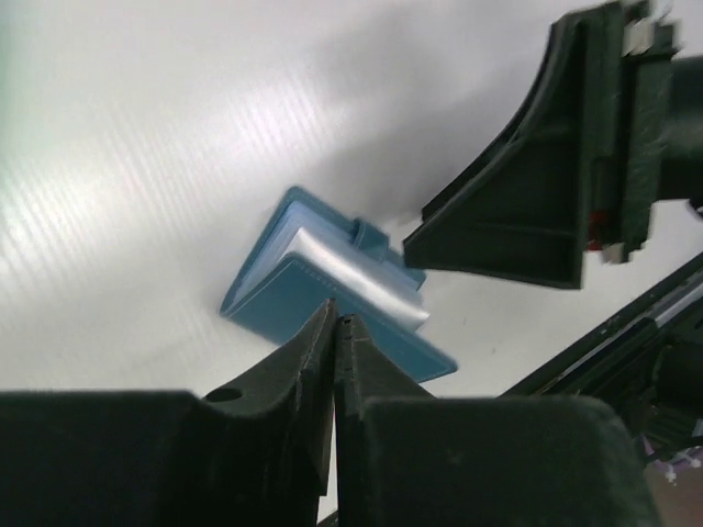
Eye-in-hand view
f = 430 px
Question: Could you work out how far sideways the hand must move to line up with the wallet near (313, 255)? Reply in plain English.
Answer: For the wallet near (313, 255): 1.4 centimetres left.

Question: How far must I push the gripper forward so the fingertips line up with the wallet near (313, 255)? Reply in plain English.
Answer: Looks like 6.3 centimetres.

